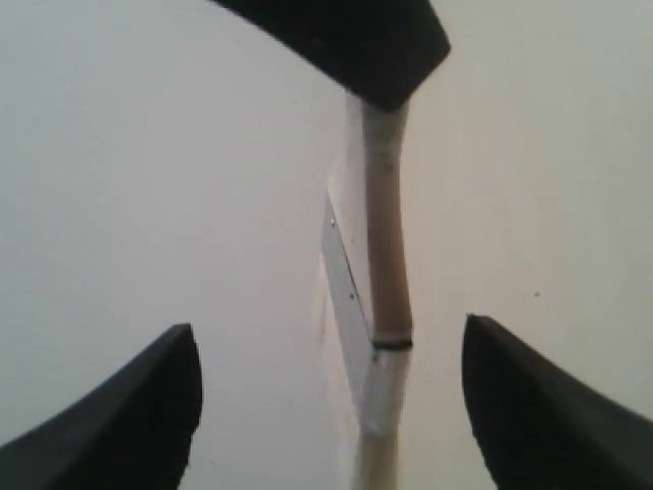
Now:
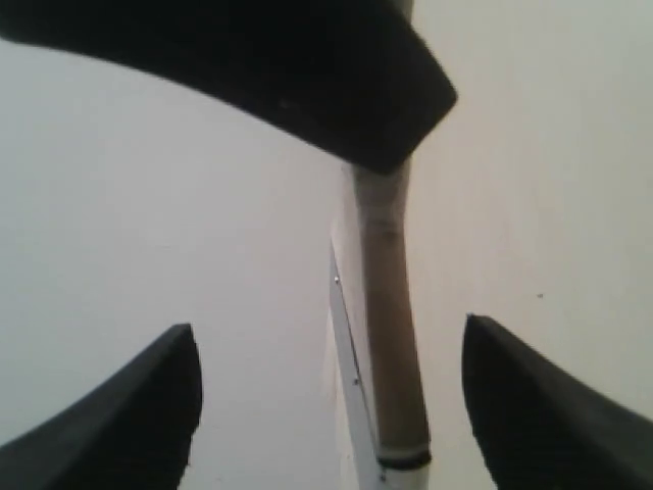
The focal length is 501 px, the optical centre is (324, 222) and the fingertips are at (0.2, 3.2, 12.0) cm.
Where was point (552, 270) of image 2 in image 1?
[550, 270]
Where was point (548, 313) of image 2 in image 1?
[545, 313]
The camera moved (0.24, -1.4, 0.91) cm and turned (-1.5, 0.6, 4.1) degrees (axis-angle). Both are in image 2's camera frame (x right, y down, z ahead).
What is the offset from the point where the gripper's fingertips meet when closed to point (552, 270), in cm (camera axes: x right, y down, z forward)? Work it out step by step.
Same point in image 1: (550, 270)
Lens distortion: small
With the camera's turn undone = (550, 270) rotated by (1.5, -0.6, -4.1) degrees = (546, 241)
Shift in y = 241 - 270 = -29 px
Pixels from centre = 241 - 222 = 19 px
Depth = (focal length × move down - pixels from centre × move ahead) / shift = (501 × (-1.4) - 19 × 0.91) / (-29) = (-701.4 - 17.29) / (-29) = -718.69 / (-29) = 24.8 cm
Right of the camera = (x - centre x) × depth / focal length = (552 - 324) × 24.8 / 501 = 11.3 cm
Down from the camera = (y - centre y) × depth / focal length = (270 - 222) × 24.8 / 501 = 2.4 cm
From the fingertips = (right, down, depth) - fingertips = (11.3, 2.4, 24.8) - (0.2, 3.2, 12.0) = (11.1, -0.8, 12.8) cm
Would the fingertips close on that exact spot? no
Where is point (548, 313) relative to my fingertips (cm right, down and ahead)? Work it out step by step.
Same point in image 1: (545, 313)
Lens distortion: small
With the camera's turn undone = (545, 313) rotated by (1.5, -0.6, -4.1) degrees = (543, 283)
Shift in y = 283 - 313 = -30 px
Pixels from centre = 283 - 222 = 61 px
Depth = (focal length × move down - pixels from centre × move ahead) / shift = (501 × (-1.4) - 61 × 0.91) / (-30) = (-701.4 - 55.51) / (-30) = -756.91 / (-30) = 25.2 cm
Right of the camera ≈ 11.1 cm
Down from the camera ≈ 4.6 cm
From the fingertips = (right, down, depth) - fingertips = (11.1, 4.6, 25.2) - (0.2, 3.2, 12.0) = (10.9, 1.4, 13.2) cm
Would the fingertips close on that exact spot? no
